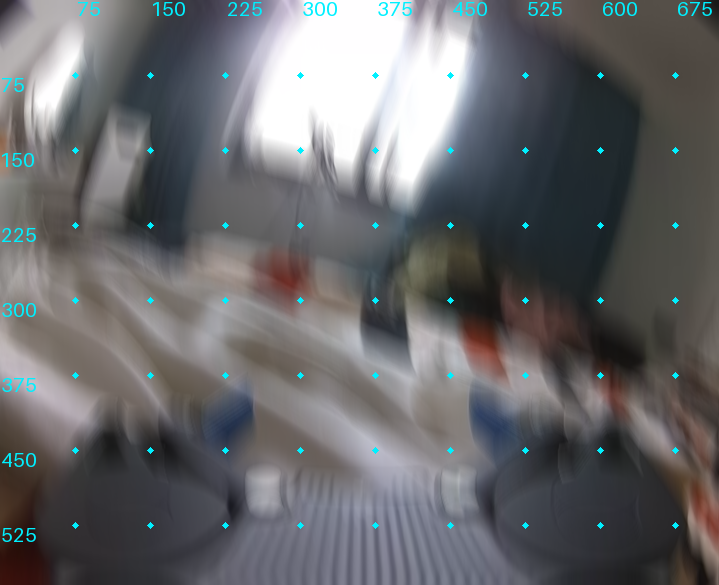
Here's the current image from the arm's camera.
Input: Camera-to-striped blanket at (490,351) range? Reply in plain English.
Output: 0.63 m, roughly.
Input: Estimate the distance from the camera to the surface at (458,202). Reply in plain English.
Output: The surface at (458,202) sits about 1.63 m away.
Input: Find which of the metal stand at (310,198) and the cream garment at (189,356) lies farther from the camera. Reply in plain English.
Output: The metal stand sits farther back.
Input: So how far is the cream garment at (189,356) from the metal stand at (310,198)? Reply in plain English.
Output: They're about 1.48 m apart.
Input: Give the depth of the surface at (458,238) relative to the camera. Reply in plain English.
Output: Depth: 1.56 m.
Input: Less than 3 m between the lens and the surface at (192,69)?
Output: yes
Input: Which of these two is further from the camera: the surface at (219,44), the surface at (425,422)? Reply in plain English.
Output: The surface at (219,44) is farther.
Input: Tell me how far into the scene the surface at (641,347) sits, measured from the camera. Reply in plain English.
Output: 1.38 m, roughly.
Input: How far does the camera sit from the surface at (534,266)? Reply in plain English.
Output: About 1.78 m.
